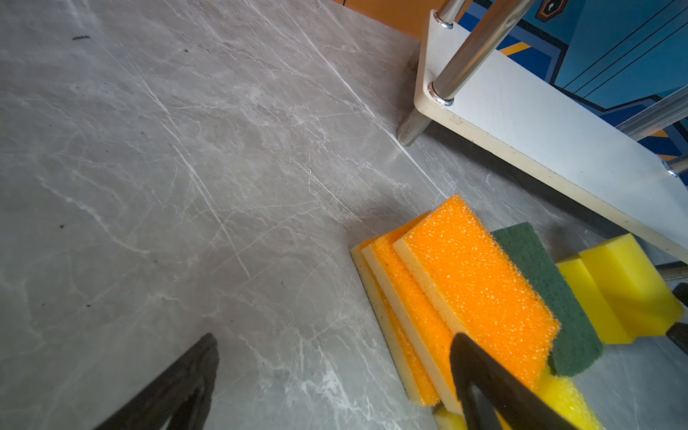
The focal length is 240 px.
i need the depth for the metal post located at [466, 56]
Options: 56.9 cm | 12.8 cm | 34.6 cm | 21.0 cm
21.0 cm
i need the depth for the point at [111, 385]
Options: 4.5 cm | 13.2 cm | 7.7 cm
13.2 cm
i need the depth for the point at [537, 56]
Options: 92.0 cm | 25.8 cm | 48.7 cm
48.7 cm
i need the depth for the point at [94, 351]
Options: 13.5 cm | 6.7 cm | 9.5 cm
13.5 cm
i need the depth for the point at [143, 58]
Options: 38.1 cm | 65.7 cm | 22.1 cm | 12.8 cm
22.1 cm
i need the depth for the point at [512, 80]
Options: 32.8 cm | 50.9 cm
32.8 cm
